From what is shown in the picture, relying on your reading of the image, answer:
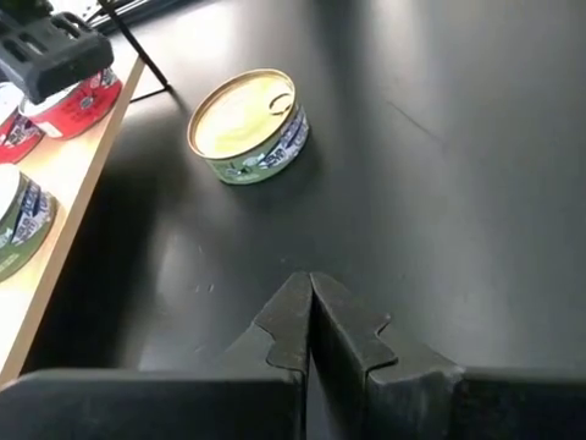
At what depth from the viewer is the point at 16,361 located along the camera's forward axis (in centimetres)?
22.7

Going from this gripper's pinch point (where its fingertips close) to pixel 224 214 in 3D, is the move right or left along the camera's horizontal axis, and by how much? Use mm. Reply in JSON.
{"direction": "left", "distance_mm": 54}

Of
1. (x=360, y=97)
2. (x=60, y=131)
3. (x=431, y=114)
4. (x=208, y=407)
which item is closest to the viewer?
(x=208, y=407)

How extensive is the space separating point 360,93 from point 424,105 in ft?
0.162

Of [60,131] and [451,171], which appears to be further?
[60,131]

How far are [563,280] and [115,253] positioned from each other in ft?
0.929

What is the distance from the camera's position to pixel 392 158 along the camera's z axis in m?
0.248

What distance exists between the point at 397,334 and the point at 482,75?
0.787 feet

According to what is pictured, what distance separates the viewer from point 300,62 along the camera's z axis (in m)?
0.339

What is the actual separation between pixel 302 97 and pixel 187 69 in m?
0.166

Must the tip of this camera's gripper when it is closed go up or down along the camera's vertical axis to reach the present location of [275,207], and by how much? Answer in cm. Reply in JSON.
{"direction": "up", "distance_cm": 2.9}

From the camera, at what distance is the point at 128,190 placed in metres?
0.336

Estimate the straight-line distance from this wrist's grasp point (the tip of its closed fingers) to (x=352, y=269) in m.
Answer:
0.111

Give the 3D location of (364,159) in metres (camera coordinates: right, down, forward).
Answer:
(0.045, -0.039, 0.256)

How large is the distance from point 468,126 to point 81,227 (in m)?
0.308

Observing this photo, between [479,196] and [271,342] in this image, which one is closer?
[271,342]

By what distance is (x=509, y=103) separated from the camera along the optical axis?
0.778ft

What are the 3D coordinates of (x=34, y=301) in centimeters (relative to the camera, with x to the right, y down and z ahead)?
(-16.5, 5.2, 24.3)

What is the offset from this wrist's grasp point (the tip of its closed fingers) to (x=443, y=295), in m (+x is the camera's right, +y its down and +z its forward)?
(0.067, 0.016, 0.083)

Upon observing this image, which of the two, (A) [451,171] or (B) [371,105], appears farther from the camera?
(B) [371,105]

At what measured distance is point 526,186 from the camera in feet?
0.677

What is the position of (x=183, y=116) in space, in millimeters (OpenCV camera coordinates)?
(-102, -96, 365)

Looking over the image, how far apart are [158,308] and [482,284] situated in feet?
0.628

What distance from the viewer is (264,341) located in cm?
6.6

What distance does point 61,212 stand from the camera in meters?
0.282

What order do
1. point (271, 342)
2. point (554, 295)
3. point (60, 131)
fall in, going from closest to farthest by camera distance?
point (271, 342)
point (554, 295)
point (60, 131)

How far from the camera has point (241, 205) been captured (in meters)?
0.275
